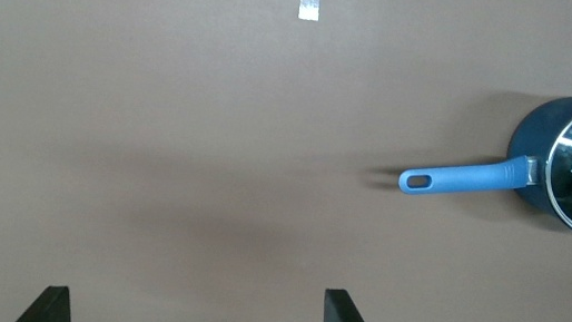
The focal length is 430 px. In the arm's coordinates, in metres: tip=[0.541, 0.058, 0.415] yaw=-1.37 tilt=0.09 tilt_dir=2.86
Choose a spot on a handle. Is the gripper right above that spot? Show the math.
Handle: pixel (467, 179)
Going straight down, the gripper lands at: (232, 126)
Gap right in the picture ~ 0.269 m
Gap up in the picture ~ -0.050 m
Picture right, in the arm's axes = (cos(yaw), sin(yaw)) = (cos(-1.37), sin(-1.37)) = (0.199, -0.980)
Picture up, in the arm's axes = (-sin(yaw), cos(yaw)) = (0.980, 0.199)
Move = gap right * picture right + gap up * picture up = 0.269 * (0.199, -0.980) + (-0.050) * (0.980, 0.199) = (0.005, -0.274) m
New position = tip + move = (0.541, 0.058) + (0.005, -0.274) = (0.546, -0.216) m
Length of the move = sqrt(0.005**2 + (-0.274)**2) = 0.274 m
Lined up (within 0.02 m)? 0.274 >= 0.02, so no
